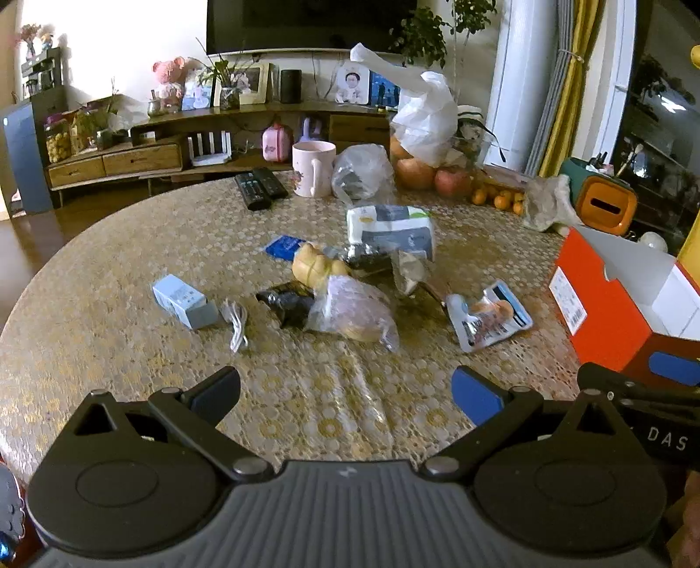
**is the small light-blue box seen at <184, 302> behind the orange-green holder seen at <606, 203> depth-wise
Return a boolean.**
False

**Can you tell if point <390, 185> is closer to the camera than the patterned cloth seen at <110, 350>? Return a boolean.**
False

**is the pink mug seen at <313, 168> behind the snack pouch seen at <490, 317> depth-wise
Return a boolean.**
True

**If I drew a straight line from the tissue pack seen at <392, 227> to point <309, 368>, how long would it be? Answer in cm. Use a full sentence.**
Point <309, 368> lies at a distance from the tissue pack seen at <392, 227> of about 21.9 cm.

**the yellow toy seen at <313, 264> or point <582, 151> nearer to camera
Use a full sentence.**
Of the two, the yellow toy seen at <313, 264> and point <582, 151>, the one nearest the camera is the yellow toy seen at <313, 264>.

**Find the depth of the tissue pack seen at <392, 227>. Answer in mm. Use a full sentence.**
The tissue pack seen at <392, 227> sits 423 mm from the camera.

